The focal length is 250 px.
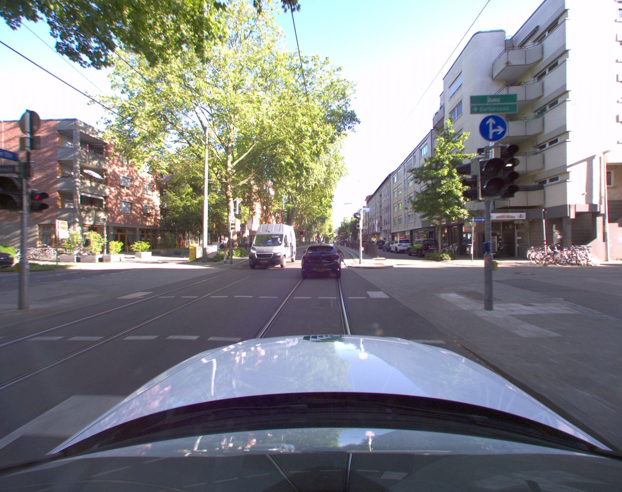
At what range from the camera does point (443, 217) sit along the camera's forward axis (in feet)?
66.2

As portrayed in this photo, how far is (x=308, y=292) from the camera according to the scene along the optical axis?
25.3 ft

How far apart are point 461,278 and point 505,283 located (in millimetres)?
1500

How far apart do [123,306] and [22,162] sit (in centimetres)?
416

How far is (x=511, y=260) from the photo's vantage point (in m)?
16.9

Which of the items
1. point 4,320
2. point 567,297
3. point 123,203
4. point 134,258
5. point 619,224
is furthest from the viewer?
point 123,203

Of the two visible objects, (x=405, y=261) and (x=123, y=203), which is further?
(x=123, y=203)

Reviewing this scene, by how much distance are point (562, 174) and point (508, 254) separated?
6.80 meters

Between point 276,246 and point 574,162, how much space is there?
20.5 metres

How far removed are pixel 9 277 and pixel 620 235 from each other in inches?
1390

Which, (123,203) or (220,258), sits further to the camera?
(123,203)

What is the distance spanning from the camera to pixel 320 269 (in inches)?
395

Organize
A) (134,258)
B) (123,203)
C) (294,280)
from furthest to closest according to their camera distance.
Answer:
(123,203) > (134,258) > (294,280)

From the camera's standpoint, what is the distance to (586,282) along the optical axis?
8169 mm

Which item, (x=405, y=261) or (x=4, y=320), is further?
(x=405, y=261)

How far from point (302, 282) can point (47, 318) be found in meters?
6.59

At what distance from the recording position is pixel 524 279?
29.4 feet

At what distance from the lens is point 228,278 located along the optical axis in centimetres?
1083

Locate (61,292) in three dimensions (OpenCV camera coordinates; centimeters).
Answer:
(-798, 146, 838)

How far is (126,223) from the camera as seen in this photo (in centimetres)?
3199

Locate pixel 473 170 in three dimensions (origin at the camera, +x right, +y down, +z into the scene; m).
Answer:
(3.65, -1.67, 5.43)

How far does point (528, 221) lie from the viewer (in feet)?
64.2

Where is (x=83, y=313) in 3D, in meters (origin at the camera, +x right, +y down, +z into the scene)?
(-5.02, 1.47, 5.78)
